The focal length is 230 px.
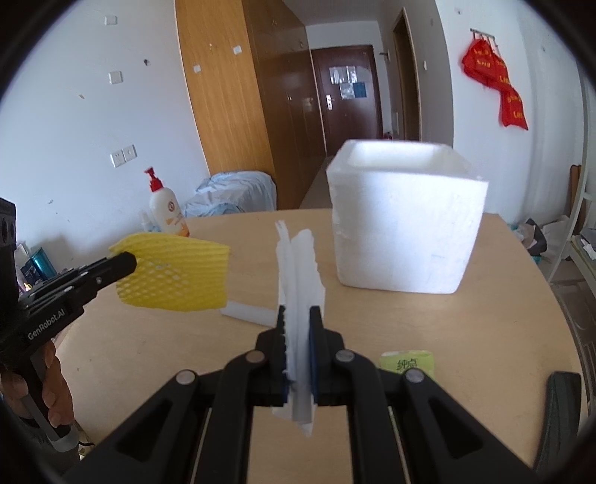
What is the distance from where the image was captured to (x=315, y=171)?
293.7cm

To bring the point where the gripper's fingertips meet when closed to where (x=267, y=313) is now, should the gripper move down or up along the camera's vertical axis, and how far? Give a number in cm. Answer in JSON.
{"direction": "down", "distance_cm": 4.2}

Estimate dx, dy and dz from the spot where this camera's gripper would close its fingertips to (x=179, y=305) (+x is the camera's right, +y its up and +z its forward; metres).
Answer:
(-0.100, -0.007, 0.038)

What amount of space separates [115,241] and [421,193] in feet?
4.431

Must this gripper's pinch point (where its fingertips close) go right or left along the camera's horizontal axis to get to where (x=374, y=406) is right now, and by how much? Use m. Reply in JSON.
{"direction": "right", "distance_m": 0.020}

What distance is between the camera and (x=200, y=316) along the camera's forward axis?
0.987 ft

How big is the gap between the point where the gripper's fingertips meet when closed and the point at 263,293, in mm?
200

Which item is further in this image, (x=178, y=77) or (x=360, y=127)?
(x=360, y=127)

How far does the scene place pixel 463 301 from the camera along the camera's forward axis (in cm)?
24.0

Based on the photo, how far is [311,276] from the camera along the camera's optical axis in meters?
0.126

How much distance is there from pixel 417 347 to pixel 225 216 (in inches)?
20.10

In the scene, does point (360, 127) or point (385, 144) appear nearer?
point (385, 144)

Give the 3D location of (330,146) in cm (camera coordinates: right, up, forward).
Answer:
(55.1, 186.5, 366.5)

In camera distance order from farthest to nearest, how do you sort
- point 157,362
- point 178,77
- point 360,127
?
point 360,127
point 178,77
point 157,362

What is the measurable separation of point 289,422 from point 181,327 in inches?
7.98

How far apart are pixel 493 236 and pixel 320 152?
3.319 meters

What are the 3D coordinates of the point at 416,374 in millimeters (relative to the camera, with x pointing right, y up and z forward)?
(39, -40, 61)

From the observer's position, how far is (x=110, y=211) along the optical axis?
89.8cm

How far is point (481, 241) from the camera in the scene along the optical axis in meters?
0.322

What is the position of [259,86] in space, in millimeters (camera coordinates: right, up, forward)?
(-275, 1144, 1249)

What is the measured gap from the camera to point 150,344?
0.264 metres

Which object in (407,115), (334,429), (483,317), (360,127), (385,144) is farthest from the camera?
(360,127)

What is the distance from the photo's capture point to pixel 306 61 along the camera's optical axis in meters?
2.422

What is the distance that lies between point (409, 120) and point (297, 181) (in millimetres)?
1546

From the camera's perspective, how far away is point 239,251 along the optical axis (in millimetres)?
420

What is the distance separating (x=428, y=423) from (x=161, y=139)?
1673 millimetres
